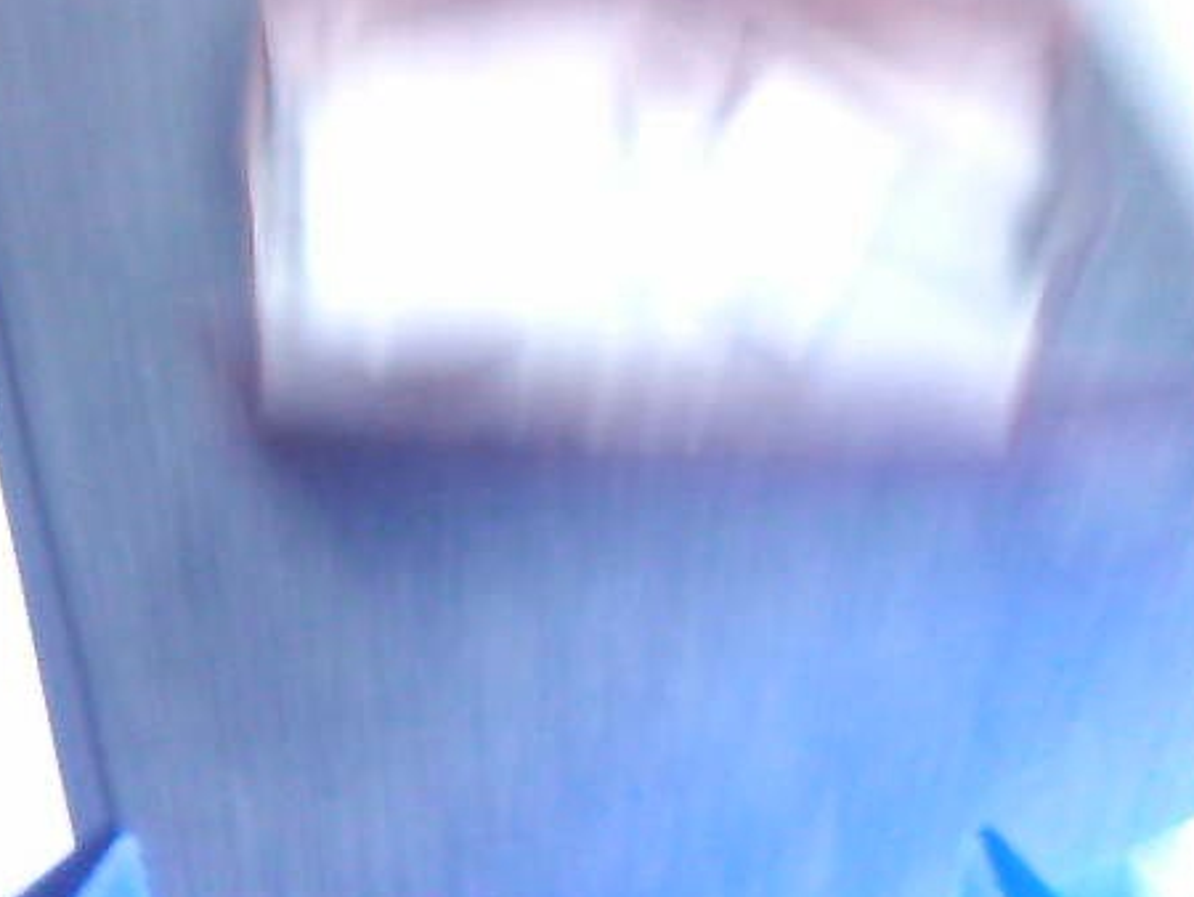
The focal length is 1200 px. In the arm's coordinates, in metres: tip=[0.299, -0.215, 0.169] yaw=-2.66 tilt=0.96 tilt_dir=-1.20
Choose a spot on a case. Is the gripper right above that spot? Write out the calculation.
Case: pixel (640, 205)
Where the gripper would land: (489, 892)
Error right in the image ~ 0.020 m
Error up in the image ~ 0.132 m
Image right, in the arm's axes = (cos(yaw), sin(yaw)) = (cos(-2.66), sin(-2.66)) = (-0.886, -0.463)
Image up, in the arm's axes = (-sin(yaw), cos(yaw)) = (0.463, -0.886)
Move = error right * image right + error up * image up = 0.020 * (-0.886, -0.463) + 0.132 * (0.463, -0.886) = (0.043, -0.126) m
Target = tip + move = (0.299, -0.215) + (0.043, -0.126) = (0.342, -0.341) m
Length of the move = sqrt(0.043**2 + (-0.126)**2) = 0.133 m
Lined up (within 0.02 m)? 0.133 >= 0.02, so no
